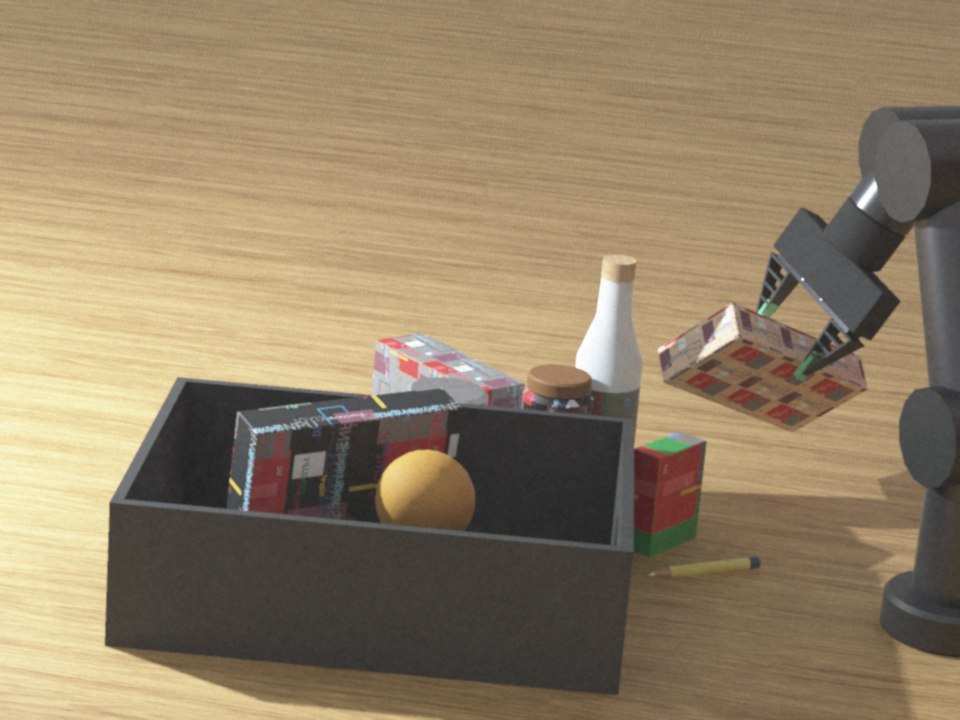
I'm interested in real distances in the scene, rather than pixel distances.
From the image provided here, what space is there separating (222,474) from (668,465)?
391 mm

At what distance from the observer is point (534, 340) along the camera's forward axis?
109.20 inches

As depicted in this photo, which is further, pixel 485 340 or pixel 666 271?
pixel 666 271

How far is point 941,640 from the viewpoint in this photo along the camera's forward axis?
205.7cm

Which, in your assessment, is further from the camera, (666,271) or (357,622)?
(666,271)

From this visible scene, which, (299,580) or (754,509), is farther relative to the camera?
(754,509)

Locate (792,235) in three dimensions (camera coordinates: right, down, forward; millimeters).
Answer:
(290, -115, 2344)

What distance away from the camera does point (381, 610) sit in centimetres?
193.8

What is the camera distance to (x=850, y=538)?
7.525ft

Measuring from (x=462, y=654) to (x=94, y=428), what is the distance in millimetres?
606

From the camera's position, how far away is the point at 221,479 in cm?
222.6

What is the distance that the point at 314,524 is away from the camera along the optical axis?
1.919 meters

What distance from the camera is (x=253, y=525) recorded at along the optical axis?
192.2cm

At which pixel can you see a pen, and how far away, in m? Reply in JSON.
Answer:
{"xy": [709, 567], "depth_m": 2.184}

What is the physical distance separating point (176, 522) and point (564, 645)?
31.1 centimetres

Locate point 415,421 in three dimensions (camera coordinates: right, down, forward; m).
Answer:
(-0.052, 0.050, 2.052)

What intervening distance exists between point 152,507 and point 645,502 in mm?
484

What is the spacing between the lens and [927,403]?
2.035 meters
